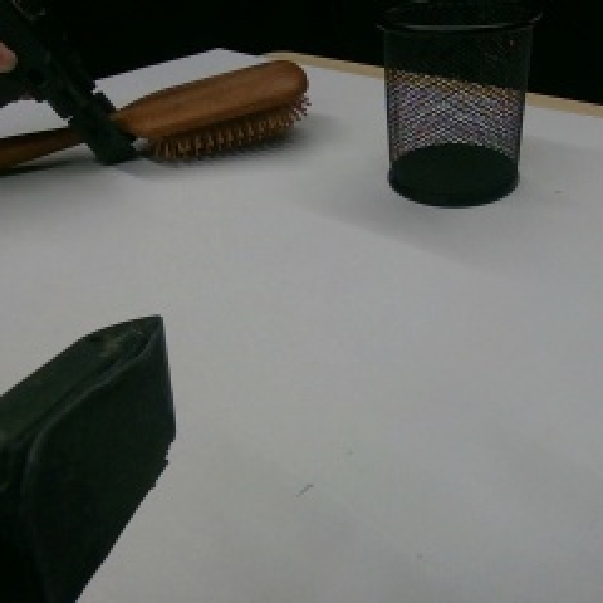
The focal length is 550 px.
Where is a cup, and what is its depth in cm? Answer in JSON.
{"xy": [456, 43], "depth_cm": 26.6}
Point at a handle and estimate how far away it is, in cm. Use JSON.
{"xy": [8, 152], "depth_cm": 38.0}
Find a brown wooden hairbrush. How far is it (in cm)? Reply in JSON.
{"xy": [229, 109], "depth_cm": 37.9}
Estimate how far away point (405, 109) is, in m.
0.300
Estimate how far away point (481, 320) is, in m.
0.239
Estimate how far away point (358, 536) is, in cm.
16.3
